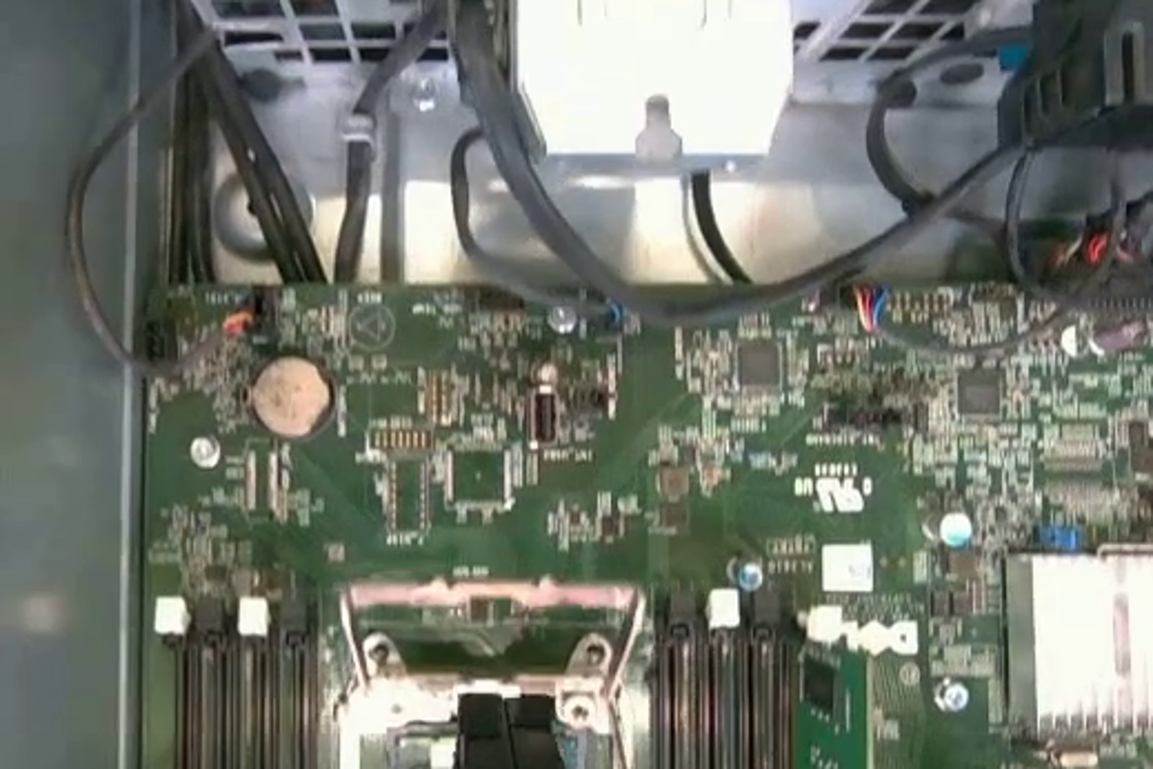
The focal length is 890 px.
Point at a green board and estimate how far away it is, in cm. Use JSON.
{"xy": [409, 434], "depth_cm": 23.2}
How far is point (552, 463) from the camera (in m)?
0.232
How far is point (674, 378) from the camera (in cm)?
23.2
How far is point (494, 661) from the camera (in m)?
0.229
